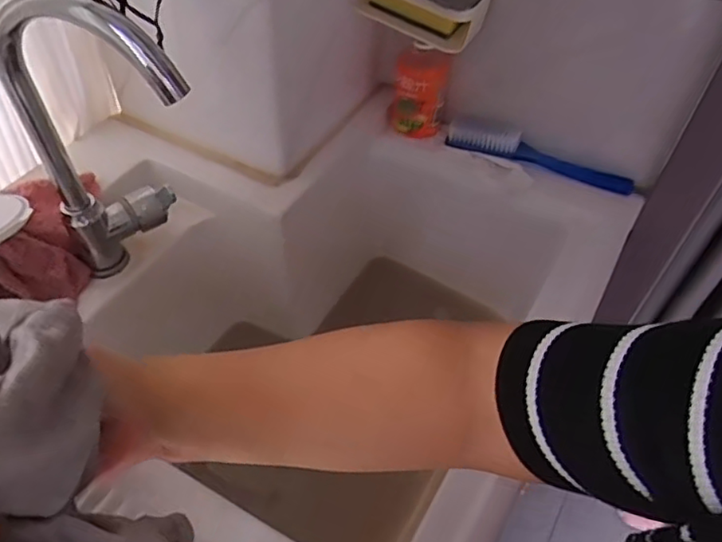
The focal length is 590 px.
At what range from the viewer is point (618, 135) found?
68.2 centimetres

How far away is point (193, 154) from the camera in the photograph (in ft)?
2.366

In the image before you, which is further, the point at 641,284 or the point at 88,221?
the point at 641,284

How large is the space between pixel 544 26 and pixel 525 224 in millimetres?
230

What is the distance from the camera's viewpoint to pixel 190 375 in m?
0.359

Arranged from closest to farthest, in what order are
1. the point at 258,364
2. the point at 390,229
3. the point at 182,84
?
the point at 258,364, the point at 182,84, the point at 390,229

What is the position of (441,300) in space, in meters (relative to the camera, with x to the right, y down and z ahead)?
(0.117, 0.042, 0.857)

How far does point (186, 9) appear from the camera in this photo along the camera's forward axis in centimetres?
66.9

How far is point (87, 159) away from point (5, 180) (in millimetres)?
100

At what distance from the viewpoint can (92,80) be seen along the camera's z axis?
741 millimetres

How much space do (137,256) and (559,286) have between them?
0.532 m

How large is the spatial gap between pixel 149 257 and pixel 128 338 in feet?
0.376

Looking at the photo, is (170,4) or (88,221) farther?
(170,4)

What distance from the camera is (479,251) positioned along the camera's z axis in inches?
31.67

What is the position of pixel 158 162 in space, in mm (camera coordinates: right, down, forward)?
(-246, -132, 722)

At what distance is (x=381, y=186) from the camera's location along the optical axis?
835mm

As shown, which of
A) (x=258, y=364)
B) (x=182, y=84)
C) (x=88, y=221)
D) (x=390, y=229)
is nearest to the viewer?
(x=258, y=364)

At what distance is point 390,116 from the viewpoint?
793mm

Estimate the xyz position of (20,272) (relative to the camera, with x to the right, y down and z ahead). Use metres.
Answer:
(-0.330, 0.002, 0.576)

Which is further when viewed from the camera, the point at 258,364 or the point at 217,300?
the point at 217,300

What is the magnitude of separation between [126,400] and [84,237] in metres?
0.315

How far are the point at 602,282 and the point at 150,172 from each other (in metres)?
0.590

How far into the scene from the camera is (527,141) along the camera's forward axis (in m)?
0.752
